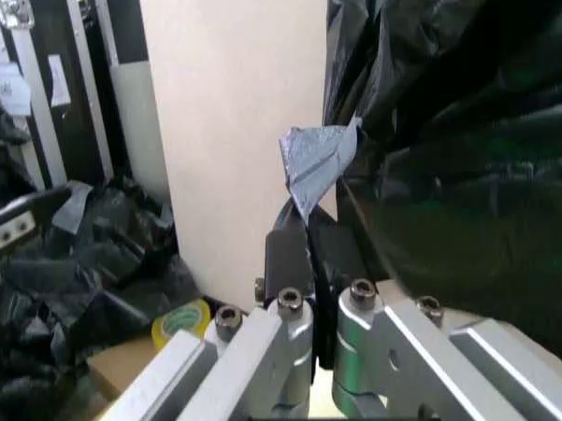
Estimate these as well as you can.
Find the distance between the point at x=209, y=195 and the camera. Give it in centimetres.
68.0 centimetres

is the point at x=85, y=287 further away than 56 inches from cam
No

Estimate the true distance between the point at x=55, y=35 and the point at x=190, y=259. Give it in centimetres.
64.9 centimetres

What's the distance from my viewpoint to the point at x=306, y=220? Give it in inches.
5.0 inches

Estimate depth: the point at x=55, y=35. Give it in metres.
0.868 metres

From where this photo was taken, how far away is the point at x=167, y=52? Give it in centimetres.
63.7 centimetres

